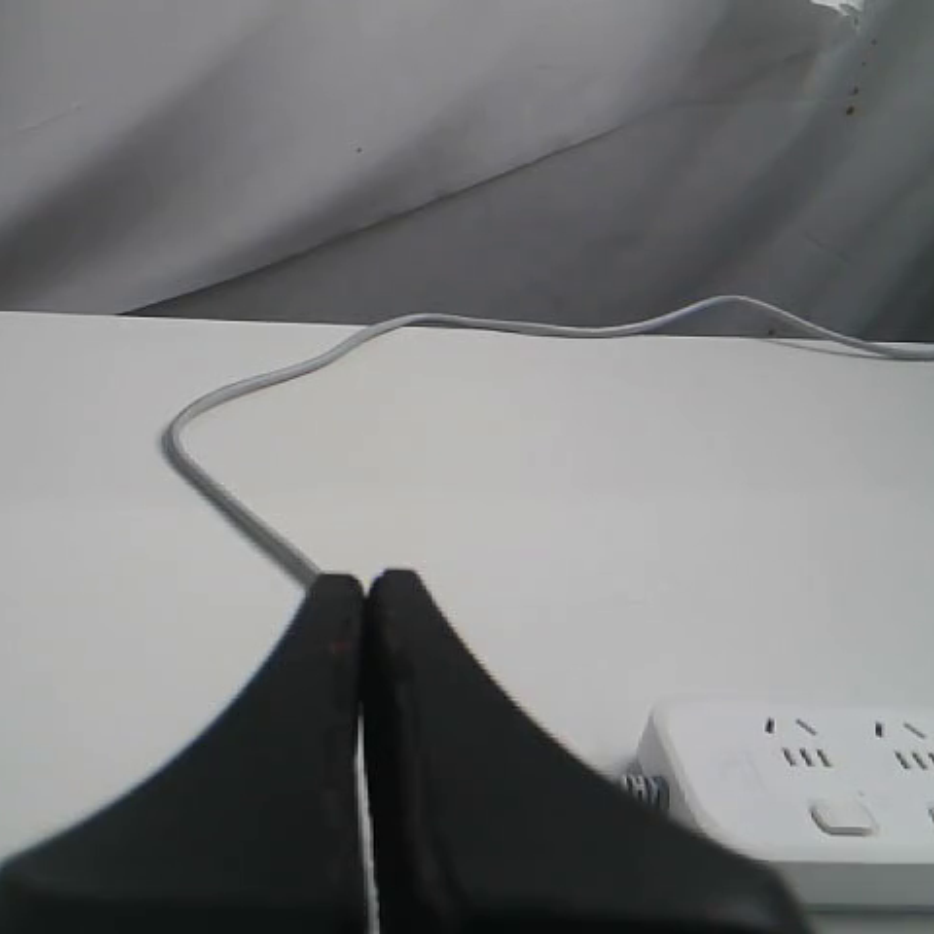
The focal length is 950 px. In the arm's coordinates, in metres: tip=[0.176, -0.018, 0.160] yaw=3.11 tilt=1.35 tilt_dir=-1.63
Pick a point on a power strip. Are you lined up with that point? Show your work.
Power strip: at (859, 798)
Going straight down, the gripper lands: below the picture
Error right in the picture: about 0.175 m
Error up in the picture: about 0.109 m
Picture right, in the arm's axes = (cos(yaw), sin(yaw)) = (cos(3.11), sin(3.11)) = (-1.000, 0.032)
Picture up, in the arm's axes = (-sin(yaw), cos(yaw)) = (-0.032, -1.000)
Move = error right * picture right + error up * picture up = 0.175 * (-1.000, 0.032) + 0.109 * (-0.032, -1.000) = (-0.178, -0.103) m
Target = tip + move = (0.176, -0.018) + (-0.178, -0.103) = (-0.002, -0.121) m
Distance to move = sqrt((-0.178)^2 + (-0.103)^2) = 0.206 m
Lined up (within 0.02 m)? 0.206 >= 0.02, so no
